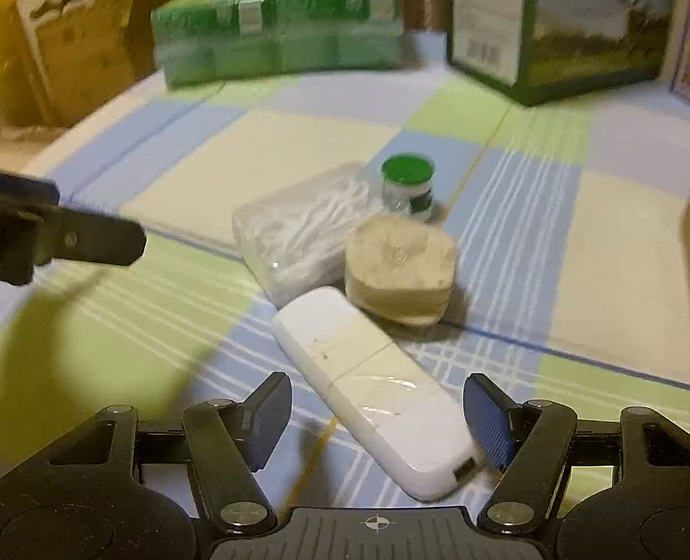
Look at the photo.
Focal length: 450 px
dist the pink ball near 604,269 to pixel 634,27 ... pink ball not visible
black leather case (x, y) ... black leather case not visible
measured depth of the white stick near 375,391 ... 6.7 inches
